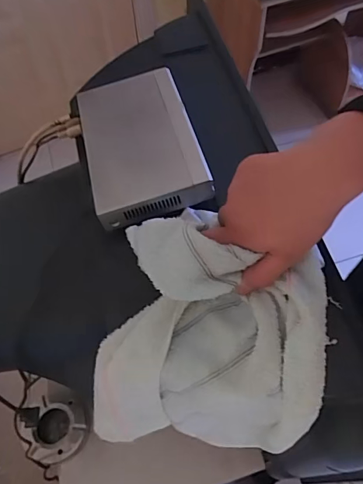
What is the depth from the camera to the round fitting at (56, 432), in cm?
74.8
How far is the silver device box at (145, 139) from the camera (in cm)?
47.5
